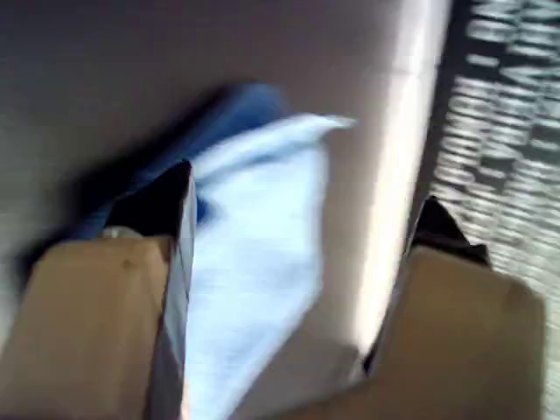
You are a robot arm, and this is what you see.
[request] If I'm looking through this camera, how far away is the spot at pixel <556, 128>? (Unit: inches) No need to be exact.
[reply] 20 inches
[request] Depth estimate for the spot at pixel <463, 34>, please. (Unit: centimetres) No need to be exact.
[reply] 51 centimetres
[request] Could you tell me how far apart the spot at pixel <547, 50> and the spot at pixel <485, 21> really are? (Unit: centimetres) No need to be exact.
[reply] 7 centimetres
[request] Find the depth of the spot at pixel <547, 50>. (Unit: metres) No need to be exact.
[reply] 0.47 metres
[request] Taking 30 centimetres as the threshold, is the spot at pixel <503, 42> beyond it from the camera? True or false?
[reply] true
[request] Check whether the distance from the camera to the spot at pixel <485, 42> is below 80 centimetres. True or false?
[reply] true
